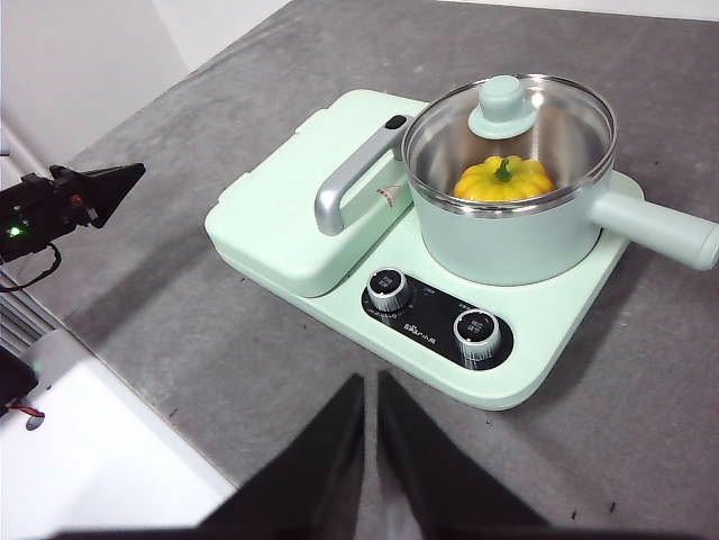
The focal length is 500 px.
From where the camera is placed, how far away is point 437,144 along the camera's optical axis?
0.429 m

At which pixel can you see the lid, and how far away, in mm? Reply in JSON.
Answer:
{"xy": [511, 118], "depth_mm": 376}

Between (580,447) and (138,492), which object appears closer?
(580,447)

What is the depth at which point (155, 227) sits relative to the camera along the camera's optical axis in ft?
2.185

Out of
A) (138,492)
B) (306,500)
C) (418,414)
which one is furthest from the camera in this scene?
(138,492)

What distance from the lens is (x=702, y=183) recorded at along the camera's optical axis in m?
0.497

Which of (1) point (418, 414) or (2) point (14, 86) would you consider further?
(2) point (14, 86)

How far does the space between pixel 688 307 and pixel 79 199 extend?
21.82 inches

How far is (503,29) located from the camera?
0.779 metres

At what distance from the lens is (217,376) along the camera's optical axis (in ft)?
1.605

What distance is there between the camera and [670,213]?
0.335 meters

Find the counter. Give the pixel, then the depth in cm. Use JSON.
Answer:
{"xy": [226, 339], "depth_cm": 51.7}

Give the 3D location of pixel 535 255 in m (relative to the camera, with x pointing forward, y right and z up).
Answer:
(0.381, 0.125, 0.009)

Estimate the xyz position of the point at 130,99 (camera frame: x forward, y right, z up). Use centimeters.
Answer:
(148.9, -69.5, 49.4)

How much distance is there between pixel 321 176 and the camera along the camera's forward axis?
0.504 meters

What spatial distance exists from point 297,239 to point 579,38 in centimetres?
53.0

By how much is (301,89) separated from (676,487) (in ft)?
2.344

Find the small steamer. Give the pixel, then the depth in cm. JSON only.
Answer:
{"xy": [511, 241], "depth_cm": 37.0}

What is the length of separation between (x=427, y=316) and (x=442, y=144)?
0.482 ft

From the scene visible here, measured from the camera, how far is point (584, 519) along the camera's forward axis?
13.41 inches
